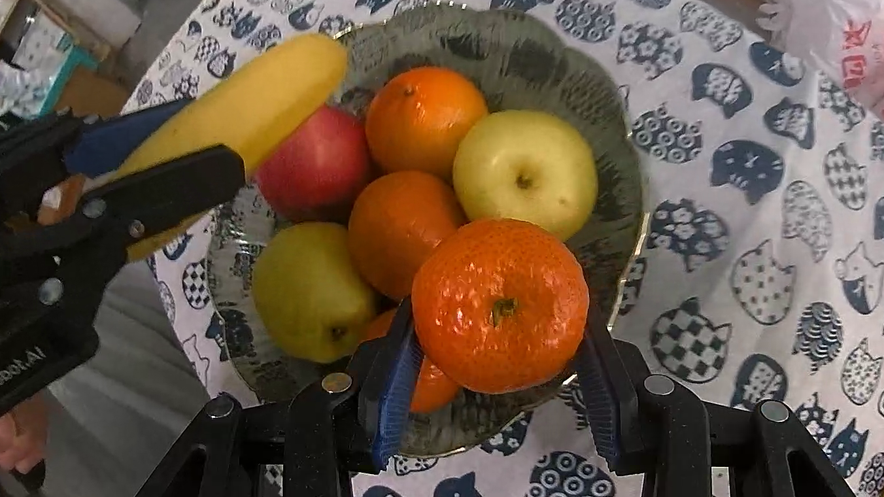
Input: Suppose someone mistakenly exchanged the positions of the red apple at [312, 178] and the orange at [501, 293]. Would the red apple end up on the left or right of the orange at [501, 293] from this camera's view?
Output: right
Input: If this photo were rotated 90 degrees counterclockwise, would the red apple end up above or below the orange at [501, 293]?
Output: below
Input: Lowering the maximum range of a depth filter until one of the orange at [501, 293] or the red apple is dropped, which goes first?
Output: the red apple
